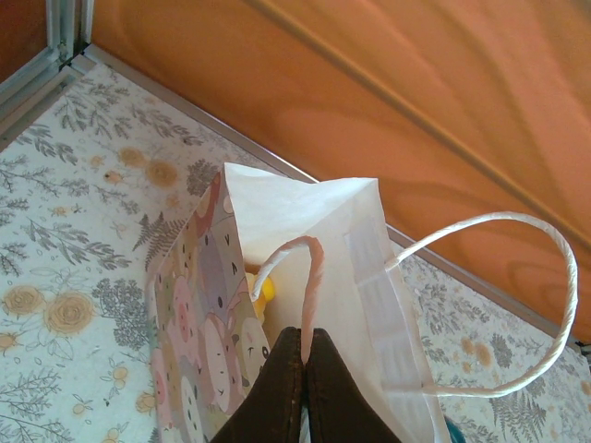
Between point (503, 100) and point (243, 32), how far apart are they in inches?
13.35

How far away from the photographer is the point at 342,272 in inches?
10.26

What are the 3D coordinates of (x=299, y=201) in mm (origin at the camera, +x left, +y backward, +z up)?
(-2, -243, 13)

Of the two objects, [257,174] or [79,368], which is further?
[79,368]

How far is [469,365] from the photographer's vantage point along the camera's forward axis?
1.966 feet

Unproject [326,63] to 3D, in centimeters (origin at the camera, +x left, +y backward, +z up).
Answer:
(-3.9, -46.4, 20.3)

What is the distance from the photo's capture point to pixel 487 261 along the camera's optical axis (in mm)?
700

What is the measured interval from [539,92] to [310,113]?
0.290m

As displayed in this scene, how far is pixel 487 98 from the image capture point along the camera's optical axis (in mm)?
451

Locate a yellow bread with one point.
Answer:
(264, 293)

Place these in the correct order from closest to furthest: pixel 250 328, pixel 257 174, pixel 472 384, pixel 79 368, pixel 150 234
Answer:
pixel 250 328
pixel 257 174
pixel 79 368
pixel 150 234
pixel 472 384

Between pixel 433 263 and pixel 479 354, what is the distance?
0.174 m

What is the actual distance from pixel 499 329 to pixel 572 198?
0.280 meters

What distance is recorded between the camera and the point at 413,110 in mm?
488

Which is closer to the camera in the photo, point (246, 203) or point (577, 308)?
point (246, 203)

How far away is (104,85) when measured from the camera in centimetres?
47.3

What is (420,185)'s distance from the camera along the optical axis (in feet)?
1.939

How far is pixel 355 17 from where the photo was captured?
41.2 cm
